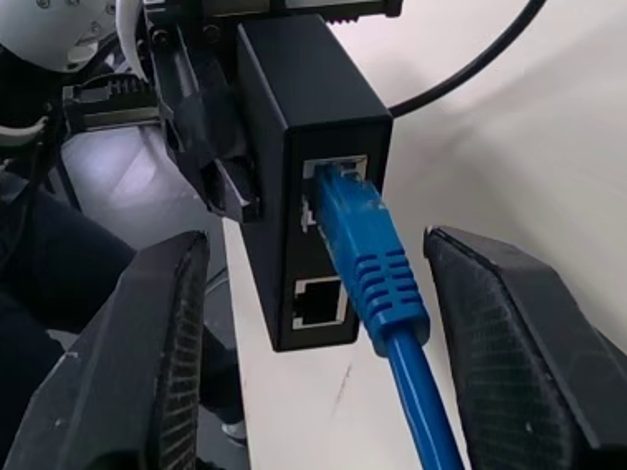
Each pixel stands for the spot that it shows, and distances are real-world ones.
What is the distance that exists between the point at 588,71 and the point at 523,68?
0.097ft

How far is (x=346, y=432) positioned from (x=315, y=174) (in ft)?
0.42

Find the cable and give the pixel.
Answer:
(379,293)

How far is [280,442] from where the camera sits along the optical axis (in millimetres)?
241

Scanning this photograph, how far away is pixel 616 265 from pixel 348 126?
0.422 feet

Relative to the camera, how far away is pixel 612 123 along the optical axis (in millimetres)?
245

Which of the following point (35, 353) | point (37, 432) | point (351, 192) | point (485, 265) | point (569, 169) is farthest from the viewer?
point (35, 353)

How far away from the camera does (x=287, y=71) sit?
0.13m

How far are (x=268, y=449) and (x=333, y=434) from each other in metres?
0.03

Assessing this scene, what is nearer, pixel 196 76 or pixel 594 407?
pixel 594 407

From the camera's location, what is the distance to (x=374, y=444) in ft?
0.71

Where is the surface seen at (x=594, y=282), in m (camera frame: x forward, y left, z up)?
(0.210, -0.086, -0.014)

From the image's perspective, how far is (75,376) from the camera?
0.07 meters

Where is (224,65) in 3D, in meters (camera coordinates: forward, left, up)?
(0.159, 0.022, 0.042)

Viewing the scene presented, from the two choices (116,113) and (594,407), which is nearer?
(594,407)

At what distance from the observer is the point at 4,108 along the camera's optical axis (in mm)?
281

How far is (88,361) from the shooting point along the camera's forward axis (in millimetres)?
66

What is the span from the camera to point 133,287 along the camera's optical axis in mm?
76
